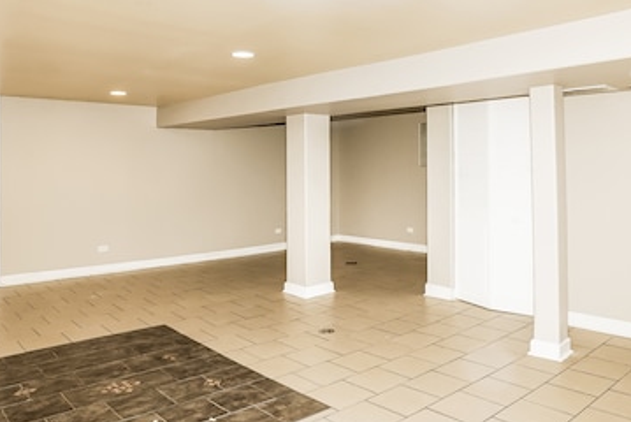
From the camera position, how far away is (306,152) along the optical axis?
237 inches

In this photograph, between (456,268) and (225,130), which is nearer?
(456,268)

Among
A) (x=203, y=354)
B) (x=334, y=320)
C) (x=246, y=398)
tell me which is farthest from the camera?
(x=334, y=320)

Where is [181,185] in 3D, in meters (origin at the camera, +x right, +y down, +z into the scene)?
(-2.05, -0.39, 8.30)

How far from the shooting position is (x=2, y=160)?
6.80m

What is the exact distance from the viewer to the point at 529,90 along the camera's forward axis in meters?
4.03

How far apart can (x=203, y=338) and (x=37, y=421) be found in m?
1.64

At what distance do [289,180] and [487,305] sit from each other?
8.75ft

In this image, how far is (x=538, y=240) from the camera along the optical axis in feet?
13.1

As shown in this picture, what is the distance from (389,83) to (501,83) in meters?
0.93

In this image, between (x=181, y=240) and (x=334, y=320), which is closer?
(x=334, y=320)

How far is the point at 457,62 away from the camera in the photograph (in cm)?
379

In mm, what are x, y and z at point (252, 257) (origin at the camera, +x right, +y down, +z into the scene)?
(-1034, 778, 8825)

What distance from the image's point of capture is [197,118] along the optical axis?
272 inches

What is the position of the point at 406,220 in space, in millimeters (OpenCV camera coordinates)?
(1632, 175, 9268)

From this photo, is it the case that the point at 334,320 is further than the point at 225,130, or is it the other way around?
the point at 225,130

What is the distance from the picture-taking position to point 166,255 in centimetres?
817

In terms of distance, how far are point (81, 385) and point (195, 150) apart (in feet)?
17.1

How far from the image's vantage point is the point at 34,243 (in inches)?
278

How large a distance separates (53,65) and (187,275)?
347 centimetres

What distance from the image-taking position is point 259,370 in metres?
3.87

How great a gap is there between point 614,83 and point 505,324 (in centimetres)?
229

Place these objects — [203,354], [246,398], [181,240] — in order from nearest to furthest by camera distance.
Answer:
[246,398], [203,354], [181,240]
